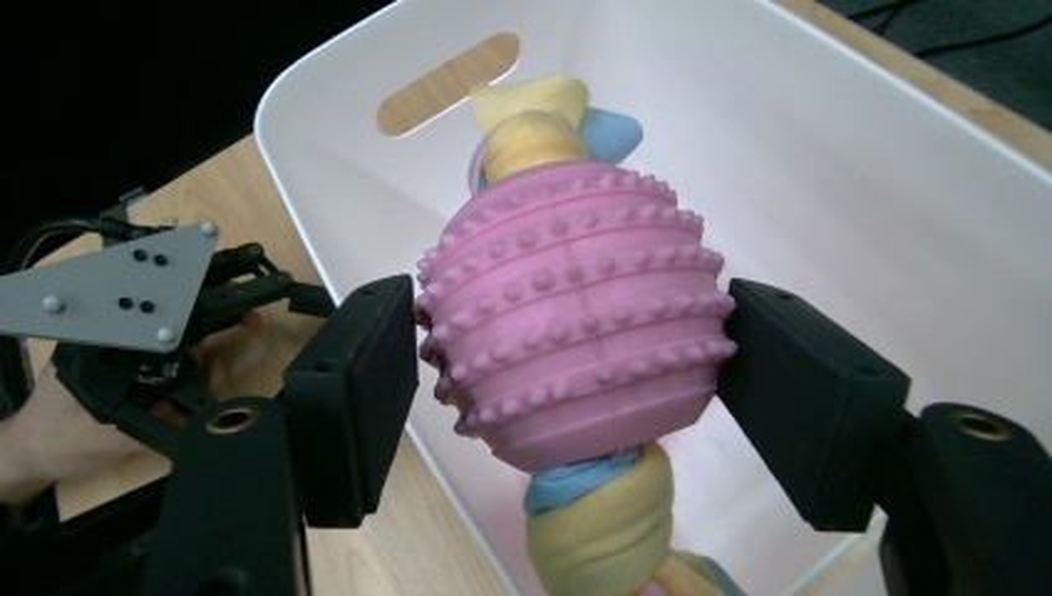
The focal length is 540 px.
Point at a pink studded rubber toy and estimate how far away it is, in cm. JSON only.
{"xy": [574, 309], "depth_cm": 7.9}
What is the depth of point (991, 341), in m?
0.184
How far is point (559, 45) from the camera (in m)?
0.286
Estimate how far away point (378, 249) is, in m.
0.289
